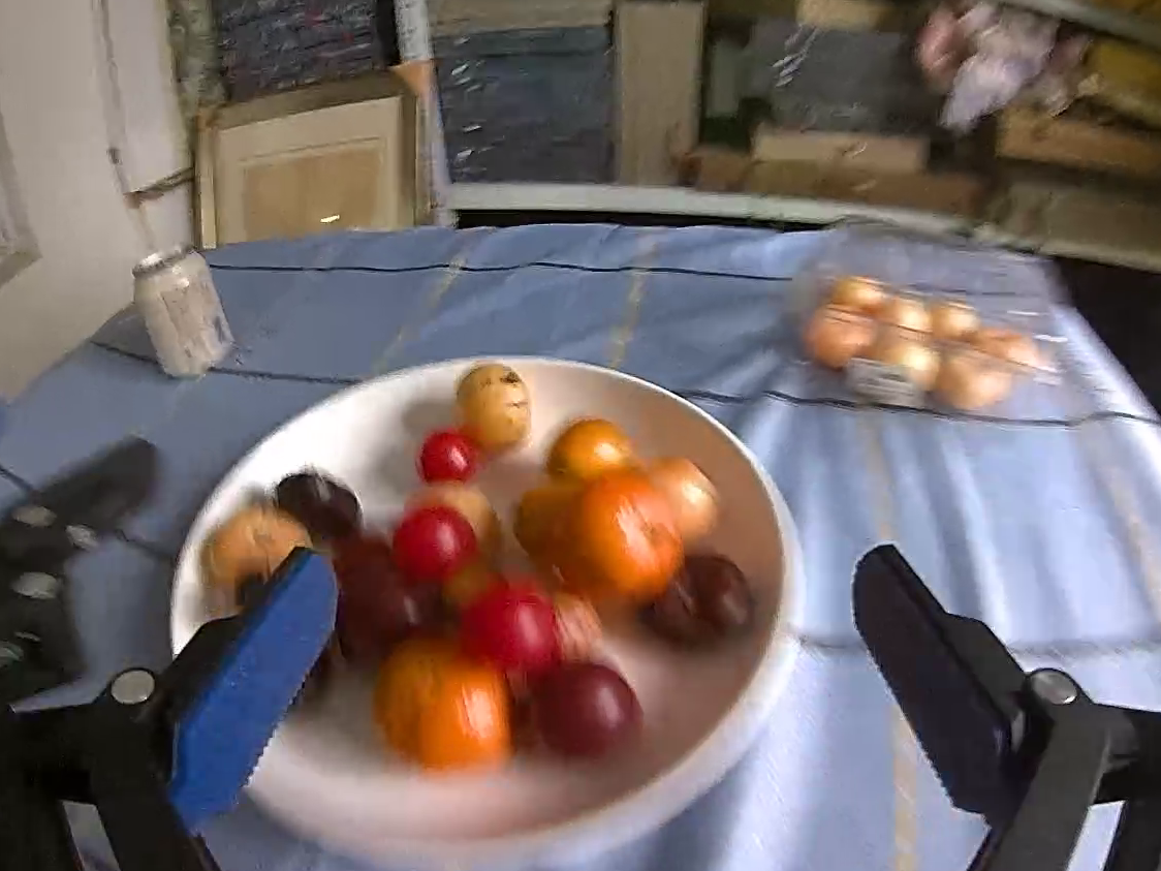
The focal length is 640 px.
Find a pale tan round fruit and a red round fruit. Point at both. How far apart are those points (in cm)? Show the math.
Pale tan round fruit: pixel (496, 407), depth ≈ 29.7 cm
Red round fruit: pixel (433, 542), depth ≈ 21.4 cm
Gap across the image ≈ 4.6 cm
Depth gap = 29.7 - 21.4 = 8.3 cm
Distance = √(gap across the image² + depth gap²) = √(4.6² + 8.3²) = 9.5 cm
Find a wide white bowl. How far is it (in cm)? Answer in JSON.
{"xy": [323, 780], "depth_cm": 17.2}
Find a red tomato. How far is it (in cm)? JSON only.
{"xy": [507, 626], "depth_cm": 17.2}
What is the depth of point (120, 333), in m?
0.474
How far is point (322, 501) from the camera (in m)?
0.249
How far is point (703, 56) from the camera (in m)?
1.207
